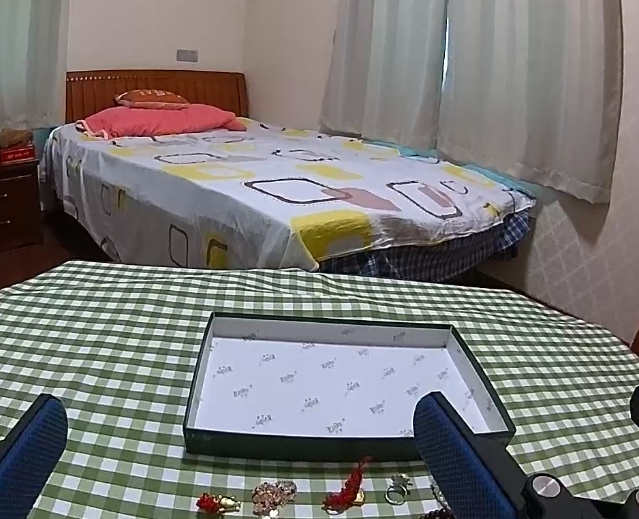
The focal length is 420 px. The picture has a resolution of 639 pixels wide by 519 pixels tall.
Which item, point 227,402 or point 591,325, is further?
point 591,325

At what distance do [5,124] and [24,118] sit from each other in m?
0.116

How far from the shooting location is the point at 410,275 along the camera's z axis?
112.5 cm

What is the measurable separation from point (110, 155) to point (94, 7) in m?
1.431

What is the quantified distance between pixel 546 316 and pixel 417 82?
1.562 metres

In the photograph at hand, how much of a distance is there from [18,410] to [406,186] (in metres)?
1.253

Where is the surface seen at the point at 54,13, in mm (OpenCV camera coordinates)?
(-1405, -1441, 1718)

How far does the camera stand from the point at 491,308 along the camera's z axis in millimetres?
755

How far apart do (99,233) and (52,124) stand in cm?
103.4

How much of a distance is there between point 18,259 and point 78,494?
6.423 ft

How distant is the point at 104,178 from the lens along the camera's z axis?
1.381m

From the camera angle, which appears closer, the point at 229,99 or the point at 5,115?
the point at 5,115

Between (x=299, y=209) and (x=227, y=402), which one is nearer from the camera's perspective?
(x=227, y=402)

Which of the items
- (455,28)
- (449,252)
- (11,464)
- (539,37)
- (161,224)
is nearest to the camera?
(11,464)

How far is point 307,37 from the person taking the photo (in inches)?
97.80

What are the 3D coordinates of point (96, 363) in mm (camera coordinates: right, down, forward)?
(-256, 121, 428)

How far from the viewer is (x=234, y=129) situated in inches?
94.19

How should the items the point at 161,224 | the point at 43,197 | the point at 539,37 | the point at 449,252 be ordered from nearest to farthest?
the point at 161,224
the point at 449,252
the point at 539,37
the point at 43,197

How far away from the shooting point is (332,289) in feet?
2.405

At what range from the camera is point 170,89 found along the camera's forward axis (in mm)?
2524

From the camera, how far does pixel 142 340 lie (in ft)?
1.596

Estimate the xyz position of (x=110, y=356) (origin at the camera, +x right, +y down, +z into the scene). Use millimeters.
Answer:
(-245, 115, 444)

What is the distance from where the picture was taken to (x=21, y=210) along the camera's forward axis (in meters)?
1.775
